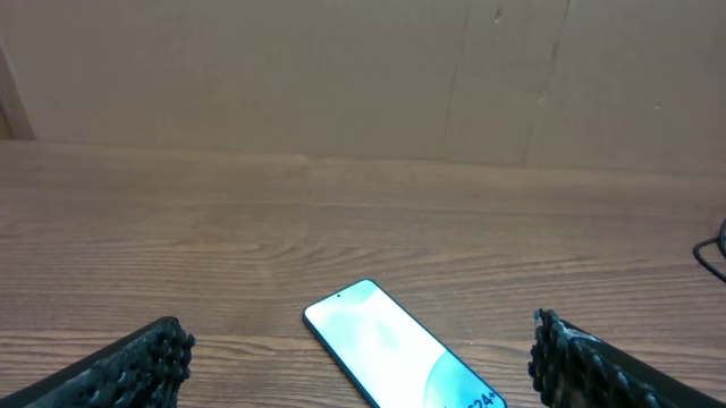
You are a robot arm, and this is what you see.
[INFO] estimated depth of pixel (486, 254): 40.9 centimetres
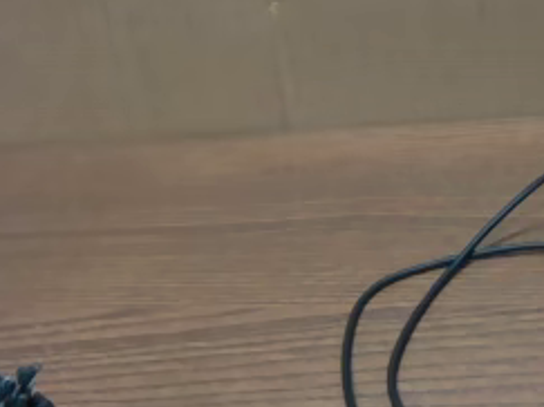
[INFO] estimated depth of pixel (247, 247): 50.1 centimetres
